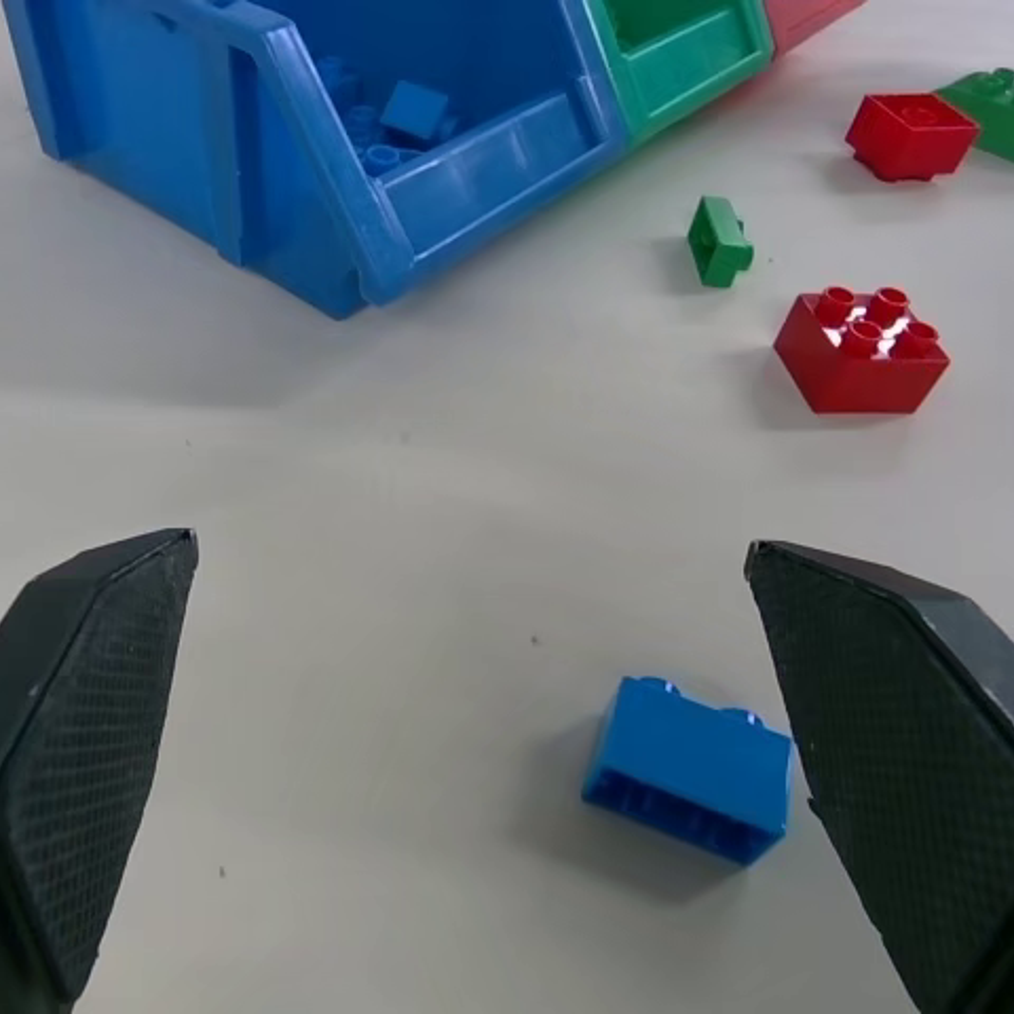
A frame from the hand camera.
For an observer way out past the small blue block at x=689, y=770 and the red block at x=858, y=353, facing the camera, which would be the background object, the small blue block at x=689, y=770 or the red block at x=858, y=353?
The small blue block
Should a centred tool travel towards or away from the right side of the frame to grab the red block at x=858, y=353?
Towards
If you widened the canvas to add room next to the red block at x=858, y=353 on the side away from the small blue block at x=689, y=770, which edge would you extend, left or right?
Right
